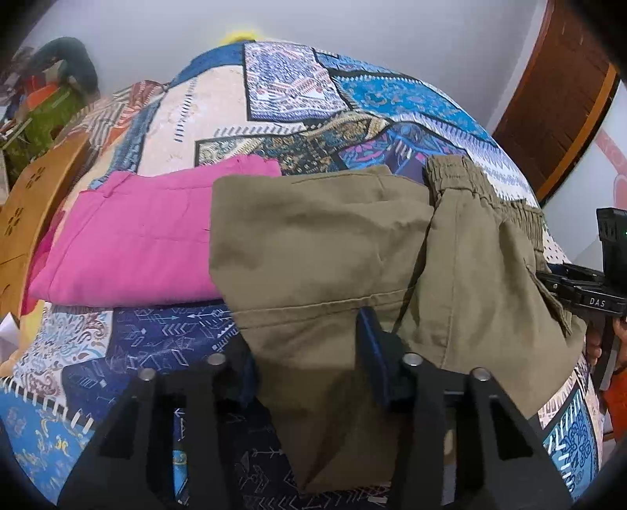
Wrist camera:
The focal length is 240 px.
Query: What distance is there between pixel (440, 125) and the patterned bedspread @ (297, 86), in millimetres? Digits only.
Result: 247
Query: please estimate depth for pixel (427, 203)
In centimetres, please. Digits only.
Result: 15.1
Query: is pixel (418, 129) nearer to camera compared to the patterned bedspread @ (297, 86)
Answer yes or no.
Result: Yes.
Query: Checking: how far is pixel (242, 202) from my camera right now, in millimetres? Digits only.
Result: 105
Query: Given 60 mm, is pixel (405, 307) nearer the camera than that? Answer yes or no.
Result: No.
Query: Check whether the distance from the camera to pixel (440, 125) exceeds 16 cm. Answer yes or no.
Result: Yes.
